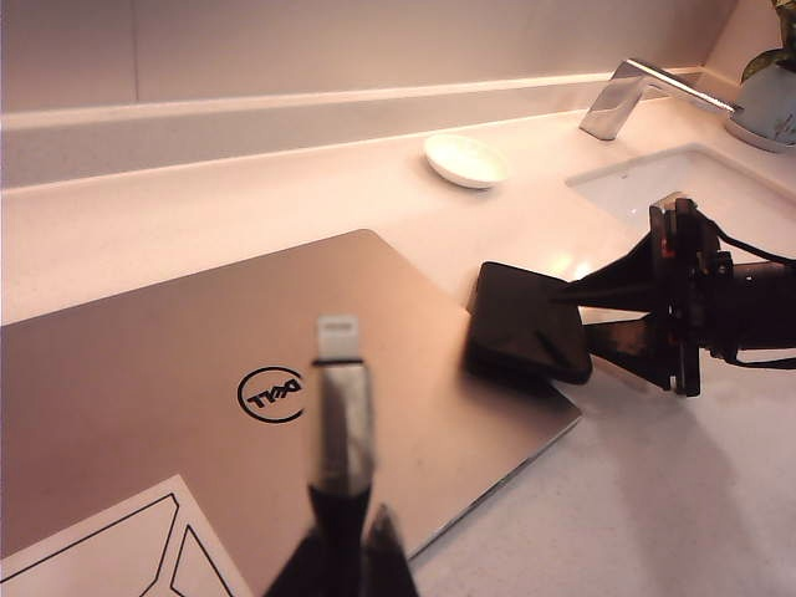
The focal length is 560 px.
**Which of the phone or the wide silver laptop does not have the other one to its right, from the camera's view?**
the phone

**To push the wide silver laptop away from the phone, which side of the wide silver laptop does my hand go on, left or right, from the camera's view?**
right

